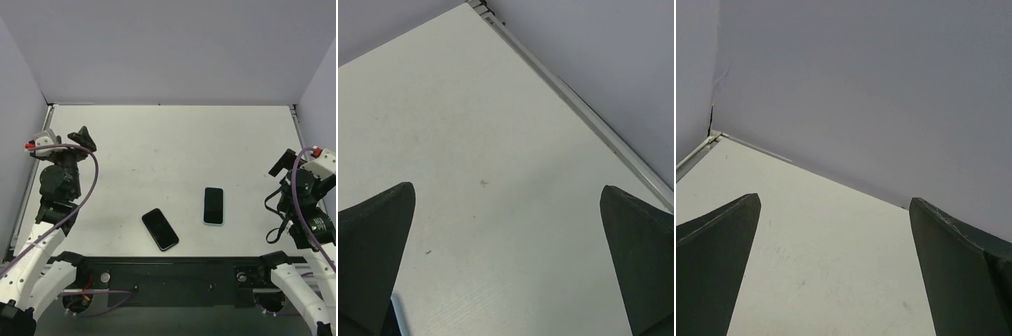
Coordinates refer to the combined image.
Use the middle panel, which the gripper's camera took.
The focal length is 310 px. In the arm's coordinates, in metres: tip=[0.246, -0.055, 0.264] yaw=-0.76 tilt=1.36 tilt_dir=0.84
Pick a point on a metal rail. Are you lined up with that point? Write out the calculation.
Metal rail: at (593, 122)
Where the gripper would land if lowered vertically: (534, 267)
Gap right in the image ≈ 0.099 m
Gap up in the image ≈ 0.215 m
Image right, in the arm's axes = (cos(yaw), sin(yaw)) = (cos(-0.76), sin(-0.76)) = (0.725, -0.689)
Image up, in the arm's axes = (-sin(yaw), cos(yaw)) = (0.689, 0.725)
Move = gap right × image right + gap up × image up = 0.099 × (0.725, -0.689) + 0.215 × (0.689, 0.725) = (0.220, 0.088) m
Goal = tip + move = (0.246, -0.055) + (0.220, 0.088) = (0.466, 0.033) m
Length of the move = √(0.220² + 0.088²) = 0.237 m
Lined up (within 0.02 m)? 0.237 ≥ 0.02, so no
